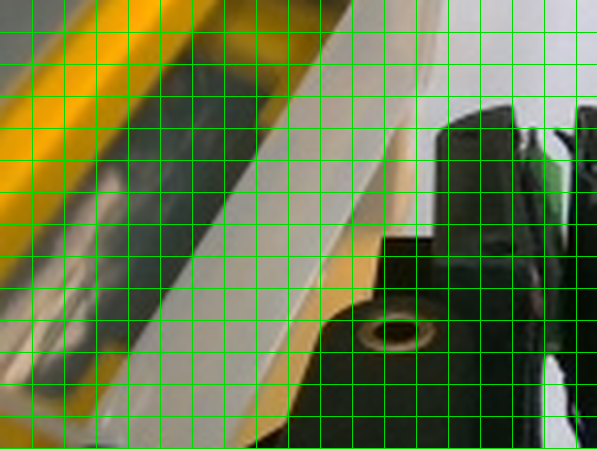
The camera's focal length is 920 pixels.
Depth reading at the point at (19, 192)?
Depth: 11.4 cm.
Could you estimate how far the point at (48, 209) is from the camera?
The depth is 12.0 cm.
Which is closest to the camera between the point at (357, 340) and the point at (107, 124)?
The point at (357, 340) is in front.
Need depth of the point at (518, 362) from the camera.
That's 8.1 cm.
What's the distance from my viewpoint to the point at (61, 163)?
Roughly 11.9 cm.
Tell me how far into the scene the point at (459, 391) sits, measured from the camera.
About 6.7 cm from the camera.
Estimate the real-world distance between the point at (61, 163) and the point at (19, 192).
Approximately 0.7 cm.
